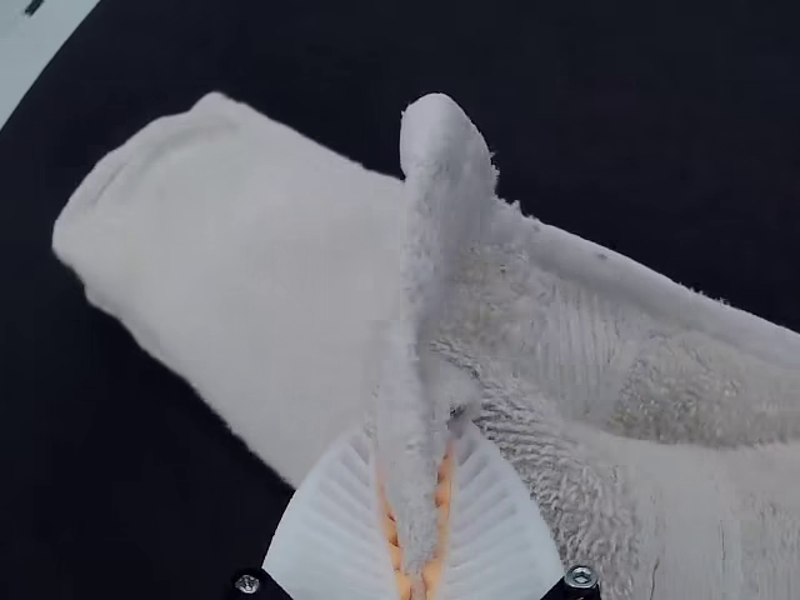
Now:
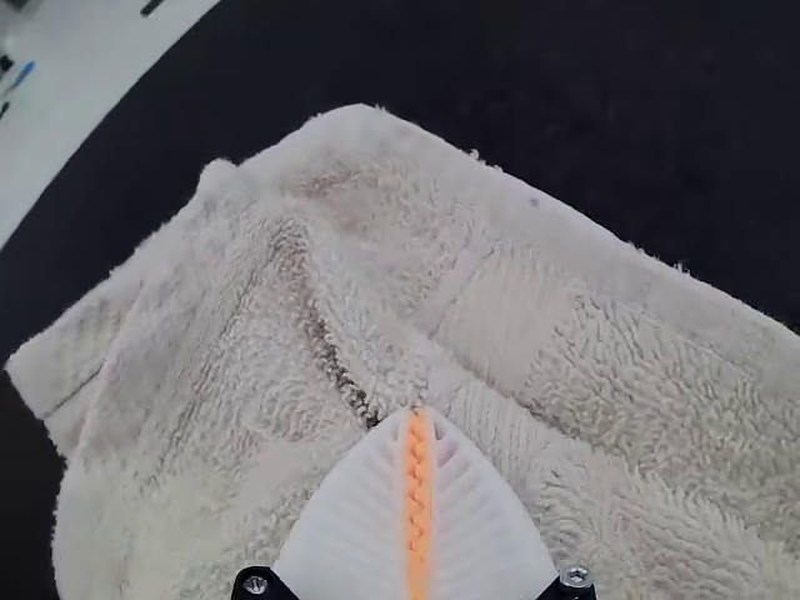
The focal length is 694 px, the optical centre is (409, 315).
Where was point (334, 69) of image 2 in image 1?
[191, 43]
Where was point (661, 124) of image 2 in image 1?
[380, 52]
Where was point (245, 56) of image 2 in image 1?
[127, 40]
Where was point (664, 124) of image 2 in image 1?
[381, 52]
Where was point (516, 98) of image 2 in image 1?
[301, 49]
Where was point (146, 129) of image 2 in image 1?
[60, 99]
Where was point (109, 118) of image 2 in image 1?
[25, 96]
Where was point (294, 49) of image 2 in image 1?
[162, 31]
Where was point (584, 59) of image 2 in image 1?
[341, 20]
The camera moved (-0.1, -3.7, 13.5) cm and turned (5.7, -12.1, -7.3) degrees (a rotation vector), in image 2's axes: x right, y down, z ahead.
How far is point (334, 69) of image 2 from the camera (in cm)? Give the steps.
Same point in image 1: (191, 43)
Lens distortion: too large to triangulate
Depth: about 24.4 cm
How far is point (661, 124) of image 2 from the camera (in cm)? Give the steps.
Same point in image 1: (380, 52)
Lens distortion: too large to triangulate
Depth: about 15.2 cm
